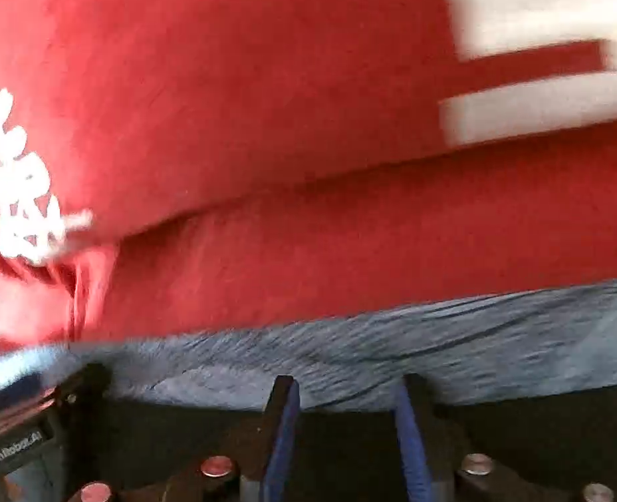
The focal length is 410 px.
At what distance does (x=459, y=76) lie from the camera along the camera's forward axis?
10.9 cm

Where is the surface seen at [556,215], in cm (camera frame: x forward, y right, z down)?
(12.0, 8.4, -1.4)

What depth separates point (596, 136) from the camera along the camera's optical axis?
4.68 inches

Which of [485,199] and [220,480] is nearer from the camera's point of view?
[220,480]

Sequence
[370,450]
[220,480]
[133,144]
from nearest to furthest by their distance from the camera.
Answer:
[220,480] → [370,450] → [133,144]

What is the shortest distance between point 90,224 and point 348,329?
157mm

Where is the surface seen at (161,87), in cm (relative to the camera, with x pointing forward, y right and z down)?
(13.4, -5.5, -6.0)

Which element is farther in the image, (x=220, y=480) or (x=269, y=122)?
(x=269, y=122)

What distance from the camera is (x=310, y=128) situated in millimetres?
135

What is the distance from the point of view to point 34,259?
0.842ft

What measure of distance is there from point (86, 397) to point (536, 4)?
243 mm

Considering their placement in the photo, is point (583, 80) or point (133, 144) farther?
point (133, 144)

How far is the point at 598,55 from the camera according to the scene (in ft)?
0.293

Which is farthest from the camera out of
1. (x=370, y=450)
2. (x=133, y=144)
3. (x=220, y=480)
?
(x=133, y=144)

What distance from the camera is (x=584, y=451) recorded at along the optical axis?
0.281ft

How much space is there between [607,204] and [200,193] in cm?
15.7

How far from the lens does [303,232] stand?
6.84 inches

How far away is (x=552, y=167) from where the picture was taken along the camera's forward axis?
0.125 m

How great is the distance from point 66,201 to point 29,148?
4.0 centimetres

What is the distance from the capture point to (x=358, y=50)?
11.1 cm

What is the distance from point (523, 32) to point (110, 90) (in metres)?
0.147

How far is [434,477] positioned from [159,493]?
6.0cm

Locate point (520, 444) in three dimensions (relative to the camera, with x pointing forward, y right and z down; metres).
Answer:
(0.095, 0.060, 0.055)
